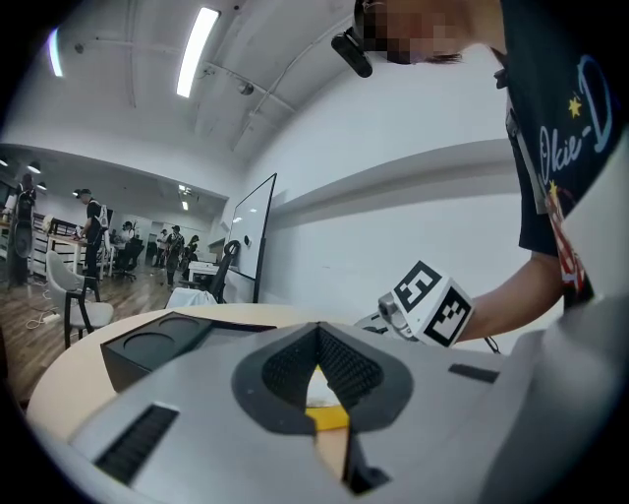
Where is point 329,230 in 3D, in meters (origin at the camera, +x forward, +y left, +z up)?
(1.009, -0.098, 0.143)

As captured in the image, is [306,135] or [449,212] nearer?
[449,212]

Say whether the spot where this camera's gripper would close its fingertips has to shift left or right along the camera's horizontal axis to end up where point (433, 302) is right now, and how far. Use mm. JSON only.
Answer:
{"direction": "right", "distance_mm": 94}

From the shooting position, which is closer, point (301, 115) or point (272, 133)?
point (301, 115)

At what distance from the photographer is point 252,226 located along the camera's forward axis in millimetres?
1280

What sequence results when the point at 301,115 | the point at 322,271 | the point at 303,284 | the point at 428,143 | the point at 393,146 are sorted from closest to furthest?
the point at 428,143 < the point at 393,146 < the point at 322,271 < the point at 303,284 < the point at 301,115

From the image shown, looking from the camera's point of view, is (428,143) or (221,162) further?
(221,162)

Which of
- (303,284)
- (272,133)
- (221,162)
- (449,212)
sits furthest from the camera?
(221,162)

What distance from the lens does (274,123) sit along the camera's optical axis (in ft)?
6.053

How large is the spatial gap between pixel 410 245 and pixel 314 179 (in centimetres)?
72.4

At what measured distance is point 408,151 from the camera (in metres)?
0.520

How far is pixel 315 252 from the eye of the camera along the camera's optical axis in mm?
1068

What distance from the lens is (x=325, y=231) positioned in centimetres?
103.2

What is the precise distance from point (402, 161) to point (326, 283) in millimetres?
796

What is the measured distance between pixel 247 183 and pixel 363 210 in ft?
7.583

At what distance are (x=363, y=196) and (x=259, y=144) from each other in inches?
101.91

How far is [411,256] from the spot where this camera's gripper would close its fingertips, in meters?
0.676

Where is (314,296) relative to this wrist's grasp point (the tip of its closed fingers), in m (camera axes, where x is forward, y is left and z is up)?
(0.890, 0.012, -0.260)

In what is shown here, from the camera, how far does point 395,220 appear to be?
0.700 m

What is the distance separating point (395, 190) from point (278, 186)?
107.0cm

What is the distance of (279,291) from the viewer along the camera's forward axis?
1311mm

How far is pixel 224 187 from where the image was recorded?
2487 mm

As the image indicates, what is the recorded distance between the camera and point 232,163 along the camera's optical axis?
99.91 inches

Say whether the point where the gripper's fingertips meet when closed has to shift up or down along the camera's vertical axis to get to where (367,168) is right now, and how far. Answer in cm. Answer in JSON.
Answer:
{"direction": "up", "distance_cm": 46.9}

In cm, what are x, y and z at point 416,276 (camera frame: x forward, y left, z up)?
(14.5, -11.2, -2.7)

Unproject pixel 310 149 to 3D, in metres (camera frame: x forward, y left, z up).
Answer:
(1.091, 0.045, 0.854)

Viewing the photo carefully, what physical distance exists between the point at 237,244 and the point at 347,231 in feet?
3.765
